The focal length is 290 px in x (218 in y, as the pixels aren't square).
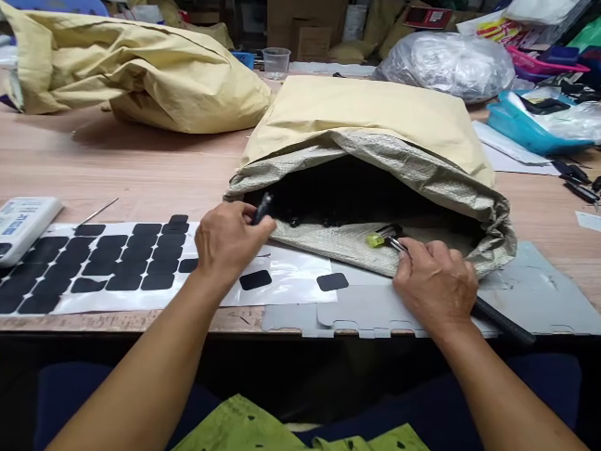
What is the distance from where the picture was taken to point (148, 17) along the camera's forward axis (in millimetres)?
1779

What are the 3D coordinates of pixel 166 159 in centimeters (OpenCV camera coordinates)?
(-27.8, -18.4, 57.6)

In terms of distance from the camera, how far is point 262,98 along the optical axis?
0.631m

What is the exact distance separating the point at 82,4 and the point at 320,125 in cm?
138.2

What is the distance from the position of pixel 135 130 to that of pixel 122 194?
0.919ft

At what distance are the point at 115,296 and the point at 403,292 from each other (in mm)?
360

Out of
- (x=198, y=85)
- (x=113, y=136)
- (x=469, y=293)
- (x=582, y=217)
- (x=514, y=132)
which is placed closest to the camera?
(x=469, y=293)

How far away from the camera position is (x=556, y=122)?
0.638 meters

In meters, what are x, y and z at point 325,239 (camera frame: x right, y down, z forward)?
(0.037, 0.024, 0.437)

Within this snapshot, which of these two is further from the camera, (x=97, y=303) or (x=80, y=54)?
(x=80, y=54)

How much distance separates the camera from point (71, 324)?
1.159ft

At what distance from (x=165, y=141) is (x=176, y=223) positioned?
1.014 ft

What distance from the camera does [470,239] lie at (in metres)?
0.484

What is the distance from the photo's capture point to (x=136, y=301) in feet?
1.234

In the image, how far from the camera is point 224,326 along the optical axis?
0.362 meters

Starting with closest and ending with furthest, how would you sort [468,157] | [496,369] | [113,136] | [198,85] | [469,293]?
[496,369]
[469,293]
[468,157]
[198,85]
[113,136]

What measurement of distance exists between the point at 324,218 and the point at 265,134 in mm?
217

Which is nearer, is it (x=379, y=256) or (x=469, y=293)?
(x=469, y=293)

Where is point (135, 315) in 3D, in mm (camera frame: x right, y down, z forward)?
(-199, 141, 367)

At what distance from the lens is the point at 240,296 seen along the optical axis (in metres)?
0.386

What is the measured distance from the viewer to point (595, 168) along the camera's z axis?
64.7cm

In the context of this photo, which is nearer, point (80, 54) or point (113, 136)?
point (80, 54)

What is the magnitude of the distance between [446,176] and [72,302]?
507 millimetres
